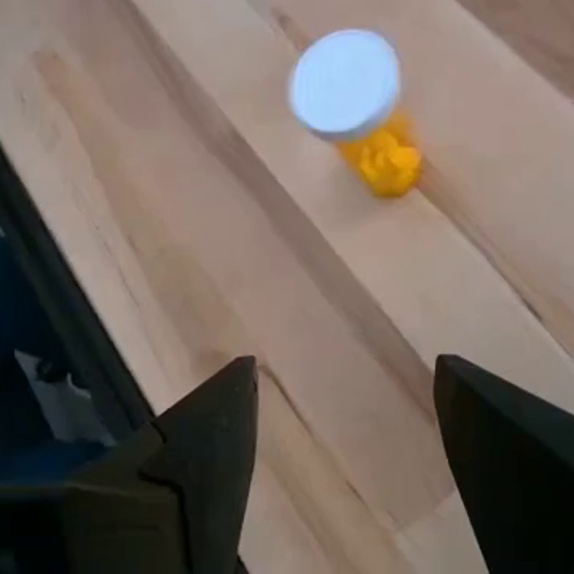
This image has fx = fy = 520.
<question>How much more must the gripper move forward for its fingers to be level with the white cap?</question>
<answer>about 1.5in</answer>
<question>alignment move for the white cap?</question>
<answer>left: 0.0in and up: 2.3in</answer>
